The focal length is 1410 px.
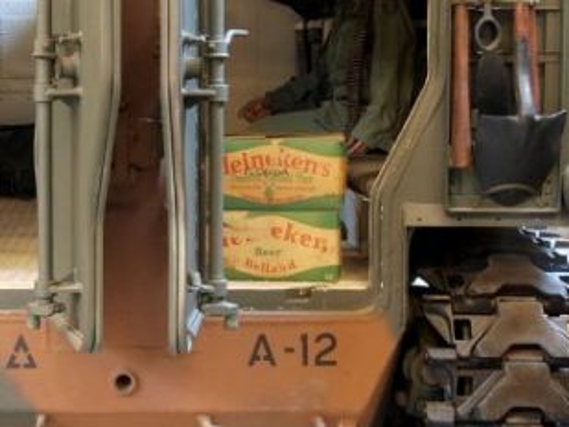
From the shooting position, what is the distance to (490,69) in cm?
391

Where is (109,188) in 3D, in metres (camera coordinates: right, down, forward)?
(-0.45, -0.06, 3.60)

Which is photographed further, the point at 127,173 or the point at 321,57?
the point at 321,57

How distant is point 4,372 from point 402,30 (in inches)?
81.2

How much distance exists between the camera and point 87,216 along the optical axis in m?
3.37

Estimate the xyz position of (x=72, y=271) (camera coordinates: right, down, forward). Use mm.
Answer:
(-525, 145, 3487)

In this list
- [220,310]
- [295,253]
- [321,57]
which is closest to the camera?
[220,310]

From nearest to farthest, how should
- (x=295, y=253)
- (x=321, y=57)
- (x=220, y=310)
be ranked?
1. (x=220, y=310)
2. (x=295, y=253)
3. (x=321, y=57)

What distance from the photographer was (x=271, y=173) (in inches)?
161

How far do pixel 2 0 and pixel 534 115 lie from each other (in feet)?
11.3

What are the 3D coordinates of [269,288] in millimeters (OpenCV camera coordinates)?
(-43, 209, 4012)

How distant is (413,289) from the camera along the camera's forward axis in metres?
4.11

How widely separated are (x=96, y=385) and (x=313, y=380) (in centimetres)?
61

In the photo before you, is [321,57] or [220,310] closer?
[220,310]

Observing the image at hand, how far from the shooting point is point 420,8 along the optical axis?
224 inches

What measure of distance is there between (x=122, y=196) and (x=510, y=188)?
1071 millimetres

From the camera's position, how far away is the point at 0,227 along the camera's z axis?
17.2 feet

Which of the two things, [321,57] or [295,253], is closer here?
[295,253]

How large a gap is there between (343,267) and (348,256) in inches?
6.7

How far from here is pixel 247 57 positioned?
6.18m

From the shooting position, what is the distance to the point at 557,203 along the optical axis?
399cm

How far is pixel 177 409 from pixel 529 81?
52.1 inches

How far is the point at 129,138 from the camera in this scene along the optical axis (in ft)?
11.6
